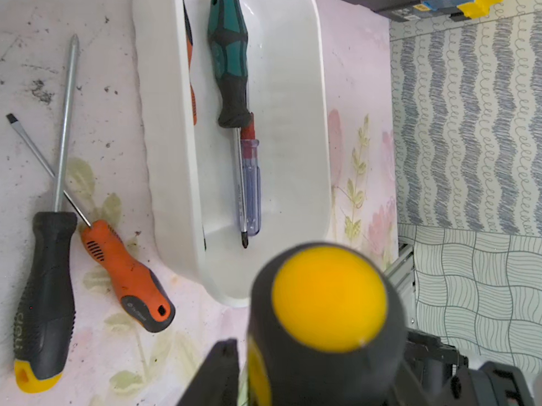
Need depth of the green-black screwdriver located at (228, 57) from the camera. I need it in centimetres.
The camera is 30.0 centimetres from the green-black screwdriver located at (228, 57).

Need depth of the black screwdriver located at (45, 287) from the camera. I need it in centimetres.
The camera is 19.8 centimetres from the black screwdriver located at (45, 287).

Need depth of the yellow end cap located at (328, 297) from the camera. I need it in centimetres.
The camera is 6.0 centimetres from the yellow end cap located at (328, 297).

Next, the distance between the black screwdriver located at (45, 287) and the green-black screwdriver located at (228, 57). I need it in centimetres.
Around 18.9 centimetres, point to point.

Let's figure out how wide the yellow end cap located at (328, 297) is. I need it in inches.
0.7 inches or so.

